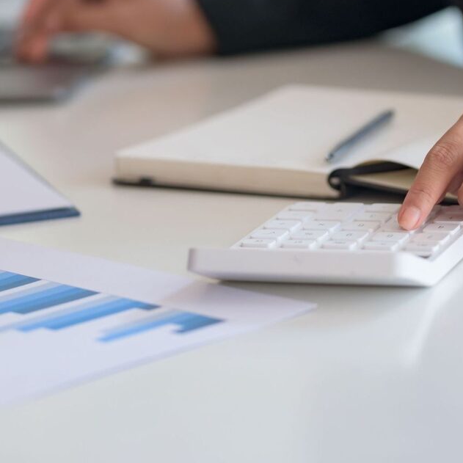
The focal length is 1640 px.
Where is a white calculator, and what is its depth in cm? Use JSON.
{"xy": [346, 246], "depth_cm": 80.7}
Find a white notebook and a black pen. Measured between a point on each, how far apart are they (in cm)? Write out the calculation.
White notebook: pixel (298, 142), depth ≈ 98.4 cm
Black pen: pixel (358, 136), depth ≈ 97.1 cm
Offset in the image plane ≈ 3.6 cm
Depth offset = 98.4 − 97.1 = 1.3 cm
Distance = √(offset in the image plane² + depth offset²) = √(3.6² + 1.3²) = 3.8 cm
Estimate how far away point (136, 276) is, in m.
0.83
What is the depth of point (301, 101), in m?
1.07
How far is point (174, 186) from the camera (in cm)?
96.9
